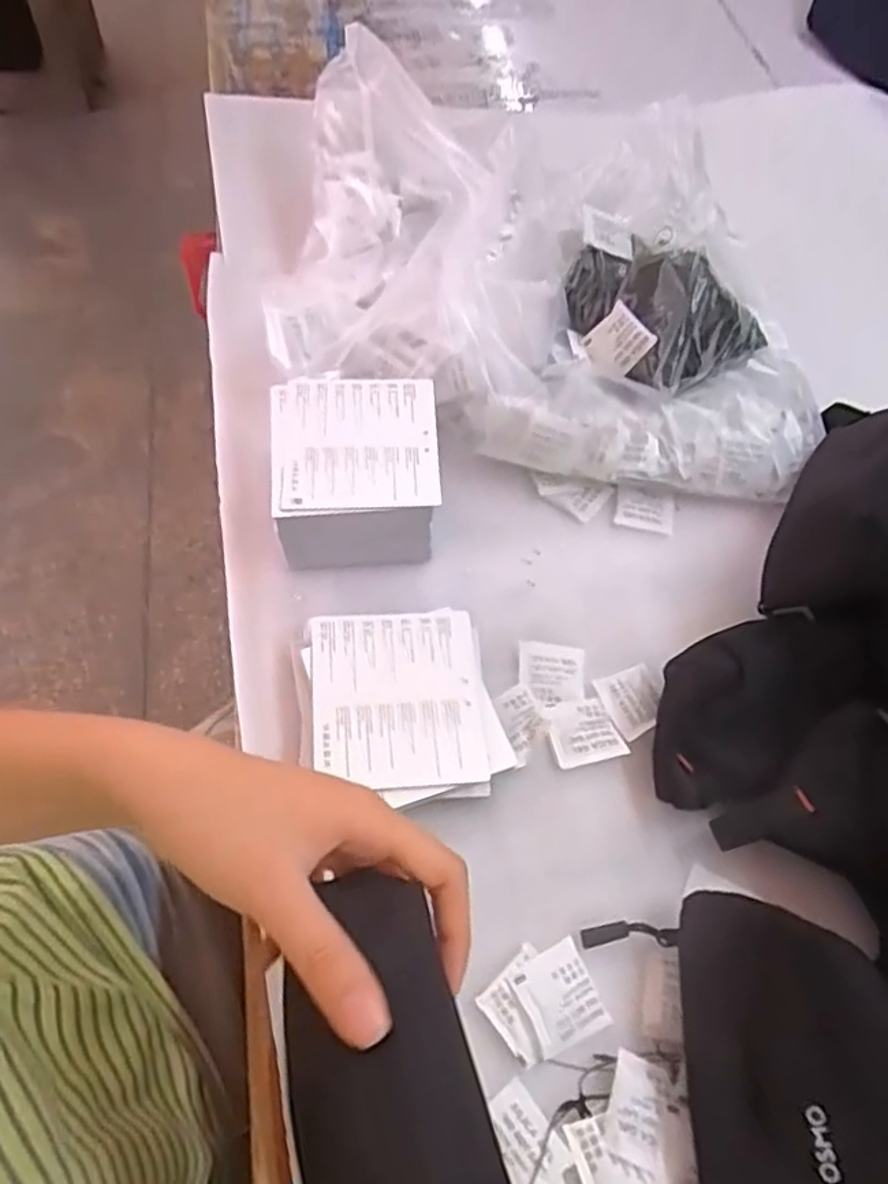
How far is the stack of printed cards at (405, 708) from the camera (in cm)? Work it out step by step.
Opposite edges: (301, 757), (517, 758)
True size: about 11.8 cm
Apparent size = sqrt((517 - 301)^2 + (758 - 757)^2) = 216 px
Focal length: about 780 px
Depth = focal length * true size / apparent size = 780 * 11.8 / 216 = 42.6 cm
